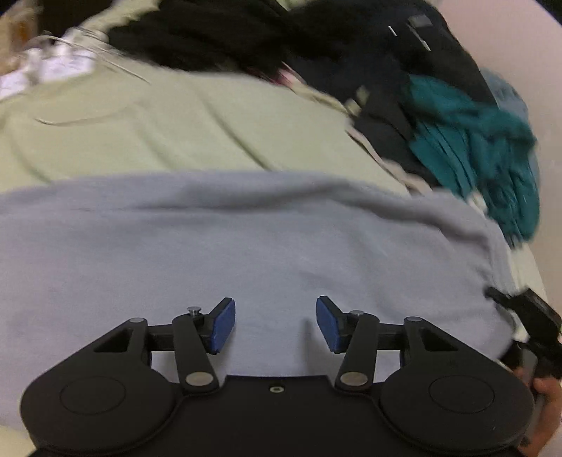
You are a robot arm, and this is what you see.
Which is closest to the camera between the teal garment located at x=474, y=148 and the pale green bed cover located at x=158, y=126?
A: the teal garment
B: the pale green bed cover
B

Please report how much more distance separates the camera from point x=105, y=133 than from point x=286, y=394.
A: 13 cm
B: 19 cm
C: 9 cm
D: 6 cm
B

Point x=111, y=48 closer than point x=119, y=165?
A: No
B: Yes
A

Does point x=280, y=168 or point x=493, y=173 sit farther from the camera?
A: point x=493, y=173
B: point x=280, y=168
A

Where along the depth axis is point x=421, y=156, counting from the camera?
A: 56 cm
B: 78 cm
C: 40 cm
C

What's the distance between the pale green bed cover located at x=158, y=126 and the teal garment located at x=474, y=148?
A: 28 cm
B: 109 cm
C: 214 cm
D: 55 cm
D

